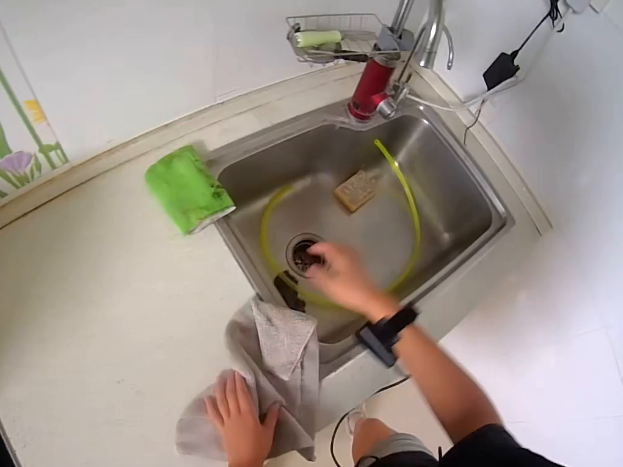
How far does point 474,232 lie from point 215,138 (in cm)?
66.8

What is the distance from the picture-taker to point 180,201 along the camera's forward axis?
0.602 meters

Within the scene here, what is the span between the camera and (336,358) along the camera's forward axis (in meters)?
0.580

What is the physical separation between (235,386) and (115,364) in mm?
189

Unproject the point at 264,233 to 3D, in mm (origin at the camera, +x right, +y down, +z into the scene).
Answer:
(-107, 0, 861)

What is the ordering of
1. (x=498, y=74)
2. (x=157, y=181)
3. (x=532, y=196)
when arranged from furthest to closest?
(x=532, y=196) > (x=498, y=74) > (x=157, y=181)

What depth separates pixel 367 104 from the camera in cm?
72.9

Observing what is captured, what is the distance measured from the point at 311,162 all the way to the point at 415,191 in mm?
290

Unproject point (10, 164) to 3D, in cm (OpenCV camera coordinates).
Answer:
(-46.4, -12.3, 44.8)

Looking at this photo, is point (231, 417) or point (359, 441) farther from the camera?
point (359, 441)

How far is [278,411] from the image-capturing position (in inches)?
19.96

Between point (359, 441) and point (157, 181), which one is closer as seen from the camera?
point (157, 181)

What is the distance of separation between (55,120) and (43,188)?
442mm

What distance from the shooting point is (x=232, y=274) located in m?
0.598

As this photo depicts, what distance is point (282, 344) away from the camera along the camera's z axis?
55.0 cm

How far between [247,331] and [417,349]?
26.2 centimetres

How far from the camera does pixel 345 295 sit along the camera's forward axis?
0.478 metres

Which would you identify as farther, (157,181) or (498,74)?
(498,74)

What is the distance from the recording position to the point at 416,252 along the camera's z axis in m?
0.930

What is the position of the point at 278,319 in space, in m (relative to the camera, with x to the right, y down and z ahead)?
(-0.049, 0.130, 0.563)

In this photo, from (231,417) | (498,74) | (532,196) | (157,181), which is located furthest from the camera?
(532,196)

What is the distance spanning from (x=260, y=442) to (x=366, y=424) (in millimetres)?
448

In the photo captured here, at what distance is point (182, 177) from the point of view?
2.034 feet
